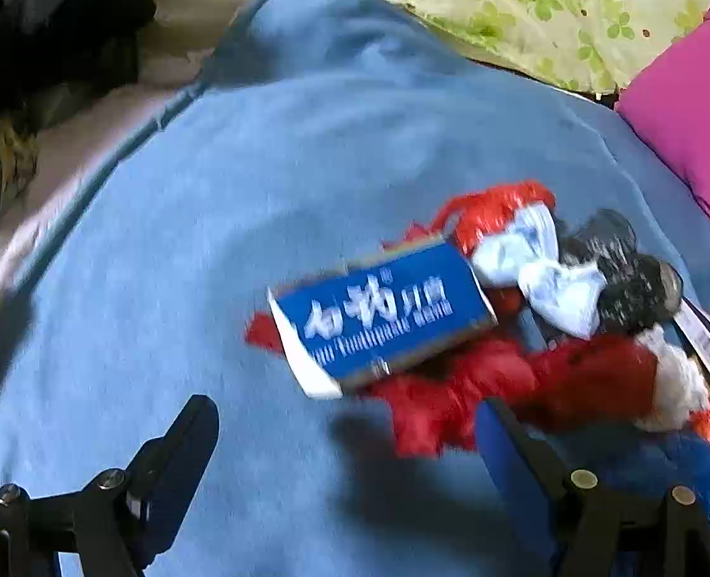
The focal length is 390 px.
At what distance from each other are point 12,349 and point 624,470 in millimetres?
359

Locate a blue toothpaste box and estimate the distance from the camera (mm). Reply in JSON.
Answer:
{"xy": [383, 314], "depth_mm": 157}

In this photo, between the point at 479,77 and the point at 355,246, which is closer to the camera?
the point at 355,246

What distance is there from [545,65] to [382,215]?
686 millimetres

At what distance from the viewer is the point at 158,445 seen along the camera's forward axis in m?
0.08

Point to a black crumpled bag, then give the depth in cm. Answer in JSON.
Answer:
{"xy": [635, 275], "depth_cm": 17.7}

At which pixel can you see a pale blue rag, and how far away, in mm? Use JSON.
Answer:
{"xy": [539, 269], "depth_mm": 185}

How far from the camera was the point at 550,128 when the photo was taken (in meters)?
0.41

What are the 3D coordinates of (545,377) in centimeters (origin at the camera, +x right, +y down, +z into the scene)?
(8.5, 3.9, 15.4)

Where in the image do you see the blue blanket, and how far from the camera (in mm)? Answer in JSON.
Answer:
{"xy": [281, 167], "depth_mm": 279}

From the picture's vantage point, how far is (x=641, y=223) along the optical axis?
0.30 metres

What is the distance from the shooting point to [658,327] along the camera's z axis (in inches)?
6.10

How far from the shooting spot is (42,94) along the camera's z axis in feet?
1.01

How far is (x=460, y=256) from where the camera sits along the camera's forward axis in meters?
0.18

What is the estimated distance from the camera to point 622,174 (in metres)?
0.36

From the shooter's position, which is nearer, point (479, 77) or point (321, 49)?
point (321, 49)

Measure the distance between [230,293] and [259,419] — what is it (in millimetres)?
73

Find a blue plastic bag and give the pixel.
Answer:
(659, 457)

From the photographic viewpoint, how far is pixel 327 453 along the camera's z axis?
0.517ft

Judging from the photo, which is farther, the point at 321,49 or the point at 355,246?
the point at 321,49

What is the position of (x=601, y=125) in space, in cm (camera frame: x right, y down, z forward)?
(39.0, -25.9, 47.9)

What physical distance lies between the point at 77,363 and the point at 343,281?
148 millimetres
